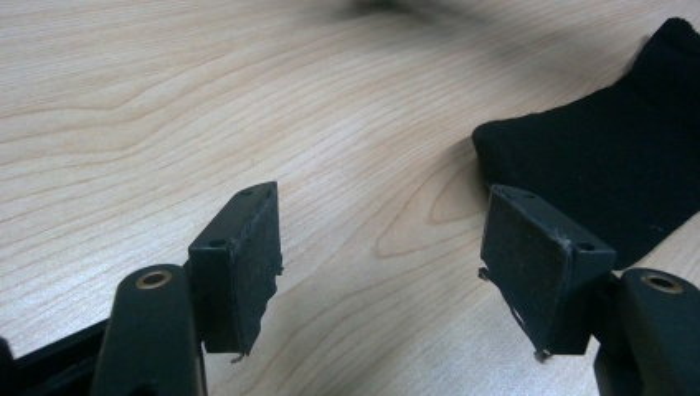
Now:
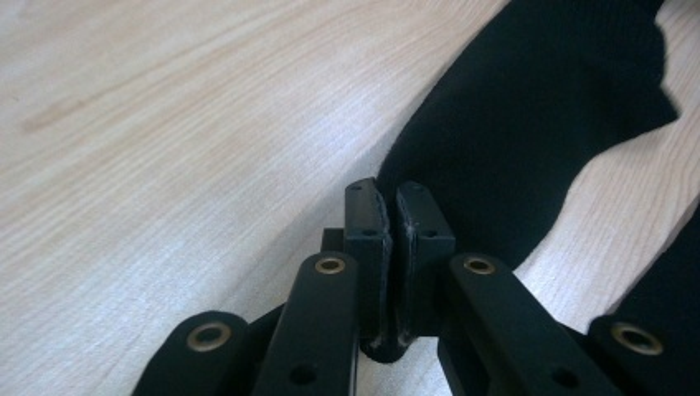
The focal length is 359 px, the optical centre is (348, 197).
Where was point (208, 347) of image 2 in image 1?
on the gripper
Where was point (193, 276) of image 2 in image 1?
[258, 42]
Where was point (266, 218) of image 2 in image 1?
[309, 31]
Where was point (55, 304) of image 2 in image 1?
[176, 34]
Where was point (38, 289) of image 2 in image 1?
[168, 27]
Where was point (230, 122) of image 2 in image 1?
out of view
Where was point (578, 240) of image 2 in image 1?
[512, 87]
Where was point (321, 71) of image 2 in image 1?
out of view
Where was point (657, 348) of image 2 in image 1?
on the gripper
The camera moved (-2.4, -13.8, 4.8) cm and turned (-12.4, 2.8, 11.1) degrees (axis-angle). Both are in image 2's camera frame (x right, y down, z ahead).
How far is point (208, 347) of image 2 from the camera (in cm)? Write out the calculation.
In image 1: it moves with the camera, so can't triangulate
Estimated depth ≈ 5.6 cm
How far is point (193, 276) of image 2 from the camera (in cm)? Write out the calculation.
In image 1: (258, 42)
Lens distortion: small
Without the rotation = (258, 42) rotated by (12.4, -2.8, -11.1) degrees = (186, -38)
Shift in y = -38 − 276 = -314 px
Pixels from centre = -38 − 197 = -235 px
Depth = (focal length × move down − pixels from centre × move ahead) / shift = (359 × (-13.8) − (-235) × 4.8) / (-314) = (-4954.2 − (-1128)) / (-314) = -3826.2 / (-314) = 12.2 cm
